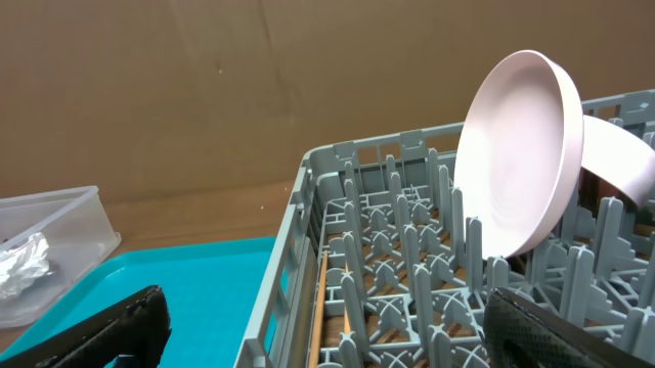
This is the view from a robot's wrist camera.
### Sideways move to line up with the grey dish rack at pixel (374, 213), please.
5.5cm to the right

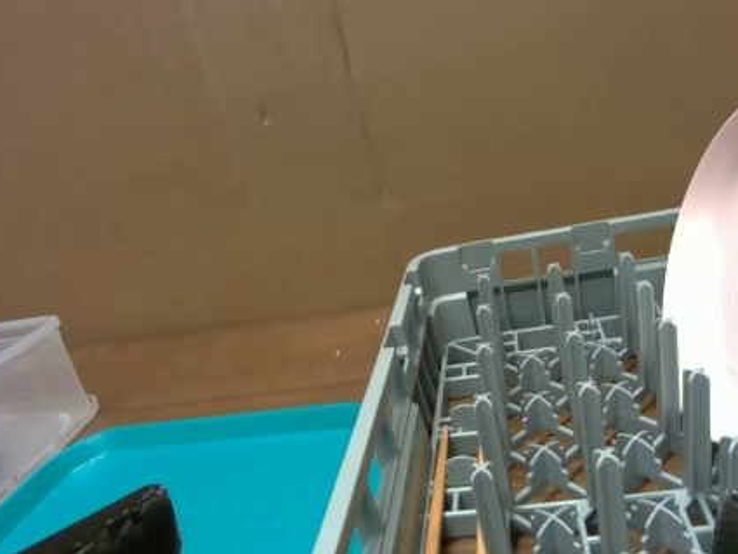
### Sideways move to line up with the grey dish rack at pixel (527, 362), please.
5.4cm to the right

